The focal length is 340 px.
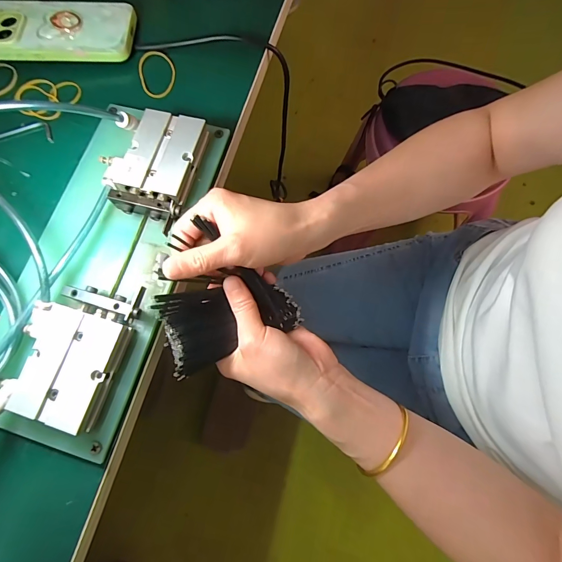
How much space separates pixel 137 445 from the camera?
0.84 m

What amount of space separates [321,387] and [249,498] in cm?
81.0

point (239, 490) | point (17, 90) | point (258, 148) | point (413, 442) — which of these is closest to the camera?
point (413, 442)

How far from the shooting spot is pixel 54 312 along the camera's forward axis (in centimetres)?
23.8

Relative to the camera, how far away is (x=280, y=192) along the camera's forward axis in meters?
0.69

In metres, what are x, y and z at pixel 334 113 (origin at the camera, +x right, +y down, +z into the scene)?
(0.189, -0.592, 1.191)

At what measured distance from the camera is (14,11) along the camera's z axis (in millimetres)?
325

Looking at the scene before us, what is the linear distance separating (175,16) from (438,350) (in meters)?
0.46

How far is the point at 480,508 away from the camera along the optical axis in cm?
23.7

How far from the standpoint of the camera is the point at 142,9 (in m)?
0.35

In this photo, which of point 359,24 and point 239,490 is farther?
point 359,24

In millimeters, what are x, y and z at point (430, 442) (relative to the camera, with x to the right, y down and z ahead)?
(109, 117, 258)

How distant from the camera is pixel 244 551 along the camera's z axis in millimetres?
874

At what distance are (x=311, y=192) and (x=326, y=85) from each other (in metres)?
0.46

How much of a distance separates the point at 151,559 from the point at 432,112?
3.849 ft

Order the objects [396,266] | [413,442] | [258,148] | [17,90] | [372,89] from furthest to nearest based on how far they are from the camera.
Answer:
[372,89] > [258,148] > [396,266] > [17,90] > [413,442]

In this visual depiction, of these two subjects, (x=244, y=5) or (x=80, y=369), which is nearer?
(x=80, y=369)

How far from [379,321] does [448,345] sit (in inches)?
5.89

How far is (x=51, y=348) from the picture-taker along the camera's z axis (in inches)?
9.18

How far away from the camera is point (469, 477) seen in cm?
25.0

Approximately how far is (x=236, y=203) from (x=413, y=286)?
1.102 feet

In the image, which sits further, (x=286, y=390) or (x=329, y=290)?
(x=329, y=290)

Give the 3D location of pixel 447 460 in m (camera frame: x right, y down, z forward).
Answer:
(0.117, 0.127, 0.251)
